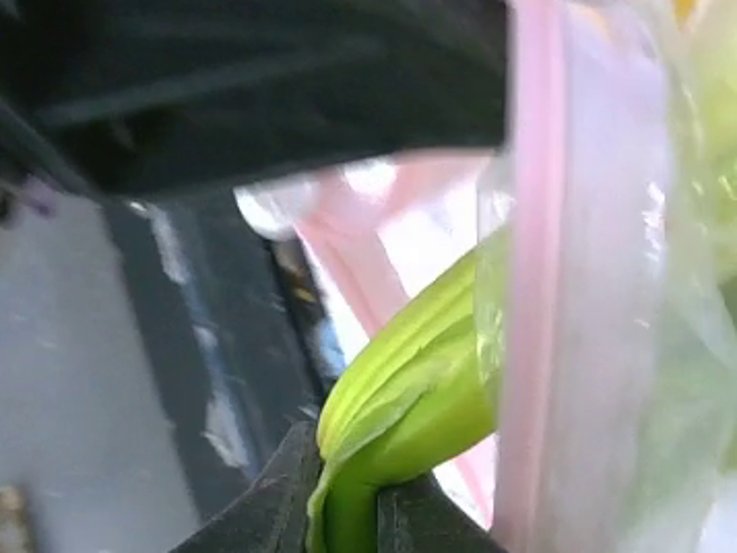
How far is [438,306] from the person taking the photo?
0.124 metres

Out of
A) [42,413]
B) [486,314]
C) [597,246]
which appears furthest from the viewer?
[42,413]

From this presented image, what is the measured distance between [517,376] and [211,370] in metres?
0.329

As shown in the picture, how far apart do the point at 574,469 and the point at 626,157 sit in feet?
0.126

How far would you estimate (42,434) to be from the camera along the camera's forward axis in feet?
1.888

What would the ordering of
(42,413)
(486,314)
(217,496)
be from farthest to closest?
(42,413), (217,496), (486,314)

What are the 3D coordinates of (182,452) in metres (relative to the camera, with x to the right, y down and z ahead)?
(-0.100, 0.095, 0.434)

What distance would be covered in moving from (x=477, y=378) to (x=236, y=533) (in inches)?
1.50

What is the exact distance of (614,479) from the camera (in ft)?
0.337

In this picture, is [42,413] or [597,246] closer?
[597,246]

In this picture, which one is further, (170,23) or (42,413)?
(42,413)

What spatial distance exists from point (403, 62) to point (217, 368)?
1.039 feet

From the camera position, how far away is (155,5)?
0.351ft

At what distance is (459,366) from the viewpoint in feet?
0.367

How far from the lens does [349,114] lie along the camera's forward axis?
121 mm

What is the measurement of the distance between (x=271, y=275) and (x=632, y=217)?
11.11 inches

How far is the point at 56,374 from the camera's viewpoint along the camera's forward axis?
1.792ft

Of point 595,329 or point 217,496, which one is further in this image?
point 217,496

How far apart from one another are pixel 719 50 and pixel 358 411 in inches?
4.19

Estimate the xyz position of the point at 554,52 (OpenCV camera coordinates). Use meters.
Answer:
(0.021, -0.026, 0.095)

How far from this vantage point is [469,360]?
0.368 ft

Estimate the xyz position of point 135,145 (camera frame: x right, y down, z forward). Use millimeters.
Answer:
(-36, -20, 127)

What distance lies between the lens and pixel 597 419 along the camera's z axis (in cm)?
9.9
